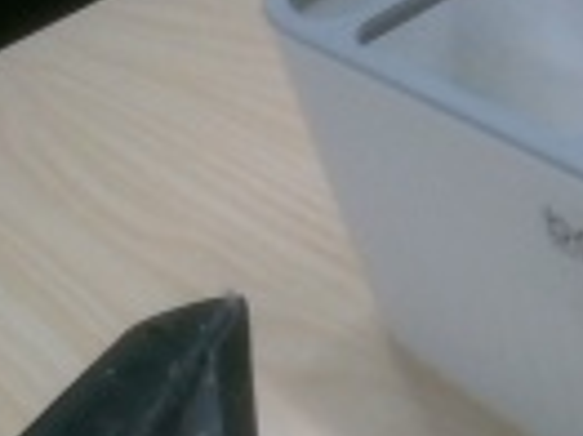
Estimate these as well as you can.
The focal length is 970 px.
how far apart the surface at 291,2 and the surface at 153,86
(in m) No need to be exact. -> 0.23 metres
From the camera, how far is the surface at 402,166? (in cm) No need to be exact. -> 21 centimetres
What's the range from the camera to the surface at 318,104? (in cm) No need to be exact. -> 23 centimetres
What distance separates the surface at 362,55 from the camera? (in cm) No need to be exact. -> 20 centimetres
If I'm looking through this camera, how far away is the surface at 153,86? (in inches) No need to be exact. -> 18 inches
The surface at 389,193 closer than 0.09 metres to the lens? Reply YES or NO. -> NO
